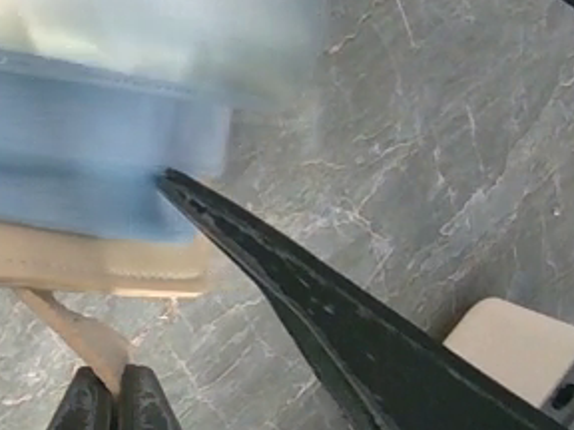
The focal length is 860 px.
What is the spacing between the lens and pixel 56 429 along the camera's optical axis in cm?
10.4

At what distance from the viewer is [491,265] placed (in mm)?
307

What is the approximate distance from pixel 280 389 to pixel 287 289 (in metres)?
0.13

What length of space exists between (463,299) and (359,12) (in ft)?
0.40

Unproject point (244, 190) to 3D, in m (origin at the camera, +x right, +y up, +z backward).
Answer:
(-0.012, 0.006, -0.218)

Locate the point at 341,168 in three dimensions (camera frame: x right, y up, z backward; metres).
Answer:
(0.013, 0.012, -0.239)

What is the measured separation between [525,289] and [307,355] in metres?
0.20

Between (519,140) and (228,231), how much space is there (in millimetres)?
169

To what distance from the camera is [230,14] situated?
14.4 centimetres

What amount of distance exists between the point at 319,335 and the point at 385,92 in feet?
0.39

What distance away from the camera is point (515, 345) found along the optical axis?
0.942 ft

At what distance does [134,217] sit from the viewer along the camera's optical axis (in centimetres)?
14.5

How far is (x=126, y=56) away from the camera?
0.13 metres

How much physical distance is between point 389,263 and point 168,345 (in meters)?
0.08

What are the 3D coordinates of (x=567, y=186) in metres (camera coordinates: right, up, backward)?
(0.093, 0.009, -0.319)

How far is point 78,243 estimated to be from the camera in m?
0.14

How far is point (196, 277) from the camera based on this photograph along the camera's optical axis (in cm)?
15.7

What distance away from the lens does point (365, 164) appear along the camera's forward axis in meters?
0.24
